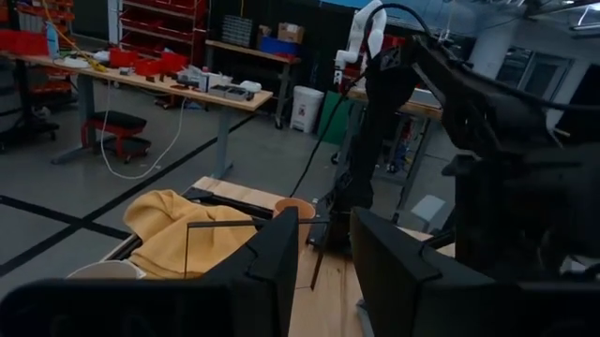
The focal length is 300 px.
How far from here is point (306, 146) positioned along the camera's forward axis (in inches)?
160.29

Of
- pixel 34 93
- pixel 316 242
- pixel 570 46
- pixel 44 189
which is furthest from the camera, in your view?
pixel 570 46

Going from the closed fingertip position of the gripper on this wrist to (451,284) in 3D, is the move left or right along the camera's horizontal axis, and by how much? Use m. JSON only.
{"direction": "right", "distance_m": 0.018}

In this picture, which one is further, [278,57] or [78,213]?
[278,57]

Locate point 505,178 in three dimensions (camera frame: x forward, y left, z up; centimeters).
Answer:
(25.5, -17.3, -0.6)

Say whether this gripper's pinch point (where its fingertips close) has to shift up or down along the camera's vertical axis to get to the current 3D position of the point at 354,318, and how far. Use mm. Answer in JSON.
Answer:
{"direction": "down", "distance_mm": 233}

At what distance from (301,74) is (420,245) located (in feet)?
16.105

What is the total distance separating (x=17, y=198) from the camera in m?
1.988

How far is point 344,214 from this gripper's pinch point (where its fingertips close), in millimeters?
530

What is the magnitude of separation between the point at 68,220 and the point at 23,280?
0.513 meters

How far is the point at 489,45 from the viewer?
16.969ft

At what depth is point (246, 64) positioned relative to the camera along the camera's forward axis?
4657 millimetres

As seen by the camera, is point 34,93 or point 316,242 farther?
point 34,93

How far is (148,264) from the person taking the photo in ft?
1.716

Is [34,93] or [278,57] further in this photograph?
[278,57]

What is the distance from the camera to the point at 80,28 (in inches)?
196.49

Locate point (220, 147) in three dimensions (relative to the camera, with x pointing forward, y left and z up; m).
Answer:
(2.631, 0.704, 0.209)

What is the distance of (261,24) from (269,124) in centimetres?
152.3

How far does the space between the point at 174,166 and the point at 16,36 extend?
1.447 m

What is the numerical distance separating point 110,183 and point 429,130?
2512 millimetres

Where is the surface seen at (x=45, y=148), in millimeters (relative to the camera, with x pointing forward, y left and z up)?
(2676, 2287, 207)

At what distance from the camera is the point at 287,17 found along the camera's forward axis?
4550mm

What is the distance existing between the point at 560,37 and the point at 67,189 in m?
7.121

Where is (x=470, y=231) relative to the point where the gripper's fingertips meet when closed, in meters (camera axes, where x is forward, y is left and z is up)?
(0.172, -0.147, -0.037)

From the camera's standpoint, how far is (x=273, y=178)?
9.831 ft

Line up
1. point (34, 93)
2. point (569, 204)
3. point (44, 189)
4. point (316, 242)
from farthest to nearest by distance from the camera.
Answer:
point (34, 93)
point (44, 189)
point (316, 242)
point (569, 204)

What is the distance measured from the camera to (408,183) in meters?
2.509
